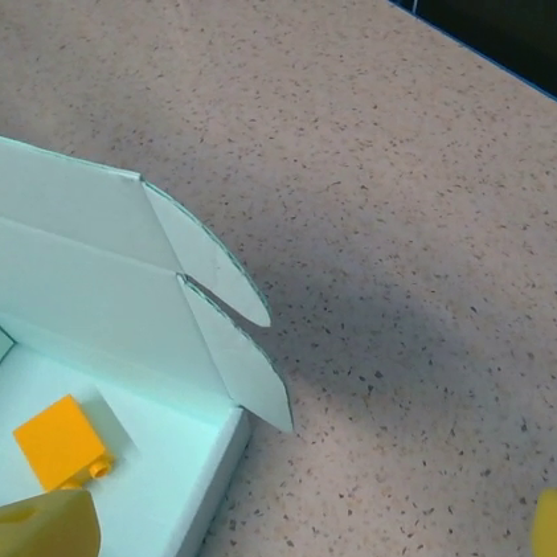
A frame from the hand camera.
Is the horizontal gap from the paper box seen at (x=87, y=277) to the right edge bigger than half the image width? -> yes
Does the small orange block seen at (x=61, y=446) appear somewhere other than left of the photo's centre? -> no
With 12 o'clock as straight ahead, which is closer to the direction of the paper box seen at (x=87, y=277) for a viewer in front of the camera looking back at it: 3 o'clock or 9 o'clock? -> 3 o'clock
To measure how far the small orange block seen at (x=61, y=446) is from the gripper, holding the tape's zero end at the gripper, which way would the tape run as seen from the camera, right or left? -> left
